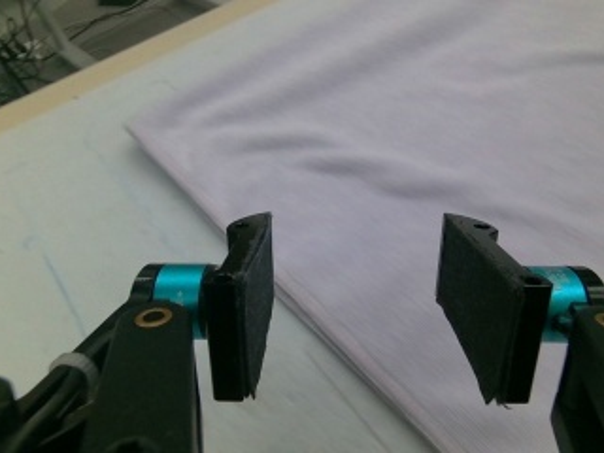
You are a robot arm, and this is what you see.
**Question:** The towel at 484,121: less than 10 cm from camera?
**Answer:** No

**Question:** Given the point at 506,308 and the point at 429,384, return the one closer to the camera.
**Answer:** The point at 506,308

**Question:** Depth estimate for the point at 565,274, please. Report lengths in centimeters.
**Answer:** Approximately 7.8 cm

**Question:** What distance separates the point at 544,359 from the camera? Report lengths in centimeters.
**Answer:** Approximately 15.7 cm

